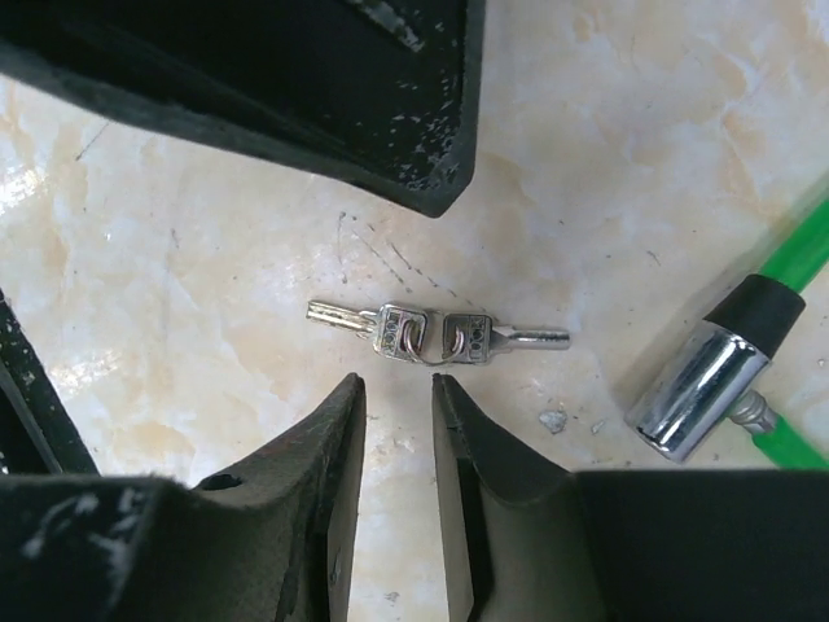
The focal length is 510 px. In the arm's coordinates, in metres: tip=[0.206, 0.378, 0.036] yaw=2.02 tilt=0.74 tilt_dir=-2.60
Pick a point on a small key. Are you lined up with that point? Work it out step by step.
Small key: at (485, 340)
Going straight down, the gripper lands at: (407, 366)
Error right in the image ≈ 0.025 m
Error up in the image ≈ 0.010 m
Image right, in the arm's axes = (cos(yaw), sin(yaw)) = (cos(2.02), sin(2.02)) = (-0.434, 0.901)
Image up, in the arm's axes = (-sin(yaw), cos(yaw)) = (-0.901, -0.434)
Move = error right * image right + error up * image up = 0.025 * (-0.434, 0.901) + 0.010 * (-0.901, -0.434) = (-0.020, 0.018) m
Goal = tip + move = (0.206, 0.378) + (-0.020, 0.018) = (0.186, 0.396) m
Distance to move = sqrt((-0.020)^2 + 0.018^2) = 0.027 m
Lined up (within 0.02 m)? 0.027 >= 0.02, so no
